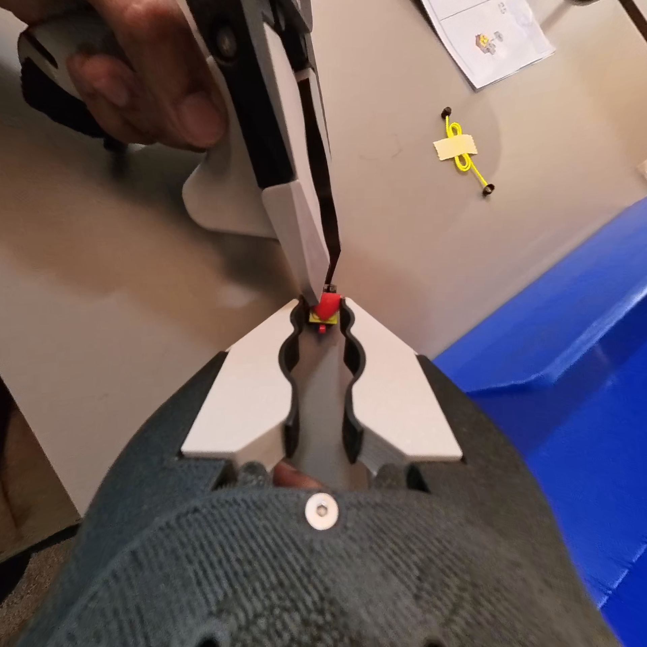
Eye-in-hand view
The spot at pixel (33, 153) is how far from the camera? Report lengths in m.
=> ~0.151 m
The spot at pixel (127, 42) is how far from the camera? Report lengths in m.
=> ~0.081 m
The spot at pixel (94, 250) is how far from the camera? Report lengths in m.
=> ~0.150 m
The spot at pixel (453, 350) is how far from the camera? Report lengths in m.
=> ~0.164 m
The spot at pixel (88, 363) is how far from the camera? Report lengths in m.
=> ~0.142 m
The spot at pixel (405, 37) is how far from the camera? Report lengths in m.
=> ~0.213 m
